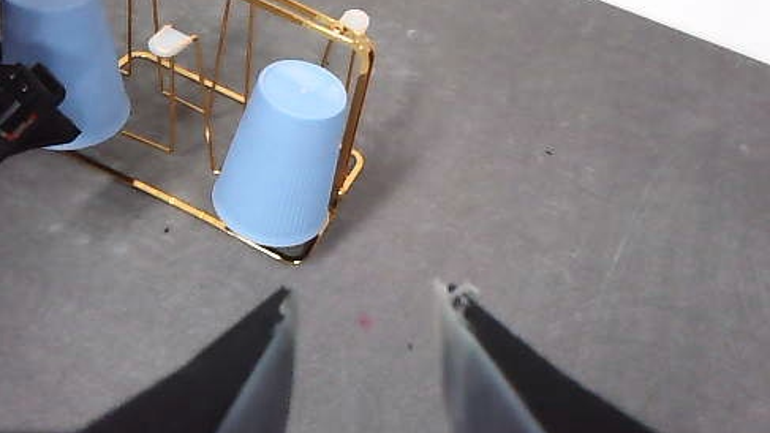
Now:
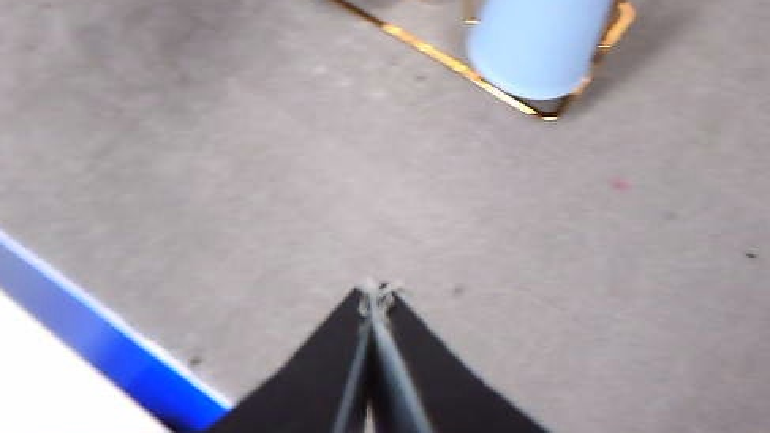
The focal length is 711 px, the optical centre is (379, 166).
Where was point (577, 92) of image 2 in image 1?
[320, 236]
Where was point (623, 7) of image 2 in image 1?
[356, 154]
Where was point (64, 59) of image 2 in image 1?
out of view
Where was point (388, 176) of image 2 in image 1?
[133, 336]
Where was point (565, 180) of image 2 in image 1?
[313, 322]
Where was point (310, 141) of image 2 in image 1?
[44, 307]
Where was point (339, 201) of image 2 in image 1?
[77, 370]
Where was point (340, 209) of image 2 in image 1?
[79, 379]
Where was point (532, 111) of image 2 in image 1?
[278, 256]
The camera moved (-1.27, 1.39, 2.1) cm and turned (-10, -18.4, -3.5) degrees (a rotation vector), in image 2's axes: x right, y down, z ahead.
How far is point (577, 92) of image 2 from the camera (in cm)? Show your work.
Match in image 1: (320, 236)
Lens distortion: small
With the camera's turn undone = (320, 236) rotated by (10, 18.4, 3.5) degrees = (552, 114)
Shift in x = 552 - 577 = -25 px
Pixels from centre = 552 - 379 = 173 px
Depth = (focal length * move right - pixels from centre * move ahead) / shift = (711 * (-1.27) - 173 * 2.1) / (-25) = (-902.97 - 363.3) / (-25) = -1266.27 / (-25) = 50.7 cm
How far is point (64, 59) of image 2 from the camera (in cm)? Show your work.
Match in image 1: out of view, so can't triangulate
Depth by eye ~ 52.7 cm
